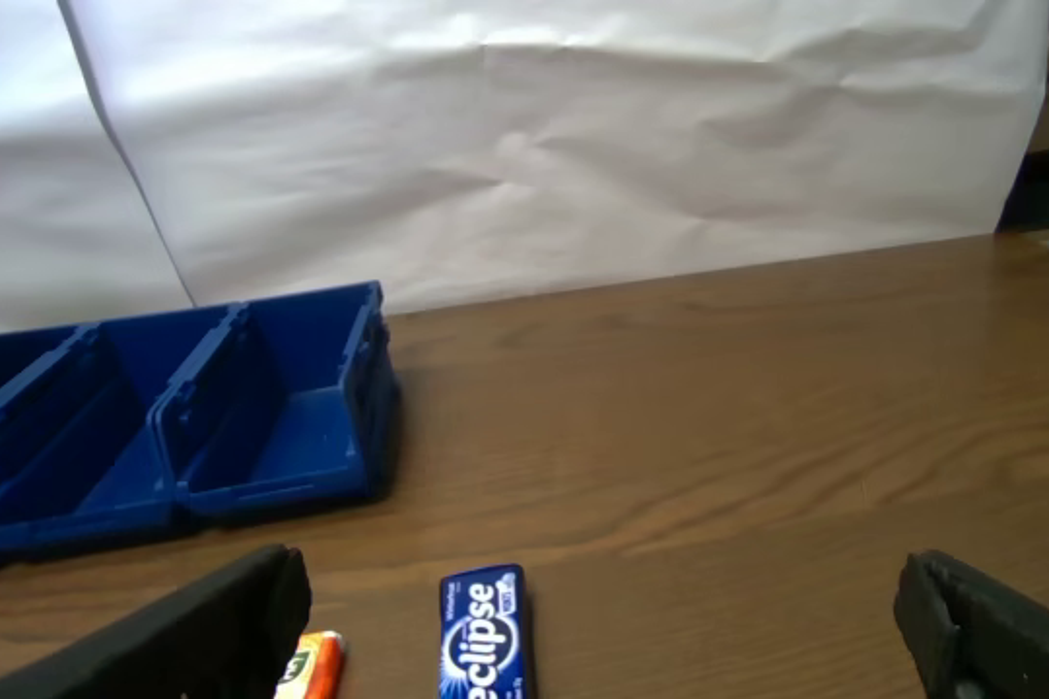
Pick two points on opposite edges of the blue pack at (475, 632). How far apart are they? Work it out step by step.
Real size ≈ 3.6 cm
Edges: (441, 632), (527, 632)
Size in the image = 527 − 441 = 86 px
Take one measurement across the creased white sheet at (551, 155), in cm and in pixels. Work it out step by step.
Real size ≈ 80.2 cm
Edges: (131, 155), (1020, 155)
Size in the image = 1020 − 131 = 889 px
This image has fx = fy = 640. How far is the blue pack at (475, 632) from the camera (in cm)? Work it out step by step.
Depth = focal length × real size / size in the image = 640 × 3.6 / 86 = 26.8 cm
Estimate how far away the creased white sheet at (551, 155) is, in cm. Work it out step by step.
Depth = focal length × real size / size in the image = 640 × 80.2 / 889 = 57.7 cm
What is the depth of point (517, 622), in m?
0.27
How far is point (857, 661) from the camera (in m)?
0.27
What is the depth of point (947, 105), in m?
0.59
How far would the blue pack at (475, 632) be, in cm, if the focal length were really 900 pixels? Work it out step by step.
Depth = focal length × real size / size in the image = 900 × 3.6 / 86 = 37.7 cm
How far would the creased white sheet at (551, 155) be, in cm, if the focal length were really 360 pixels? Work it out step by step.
Depth = focal length × real size / size in the image = 360 × 80.2 / 889 = 32.5 cm
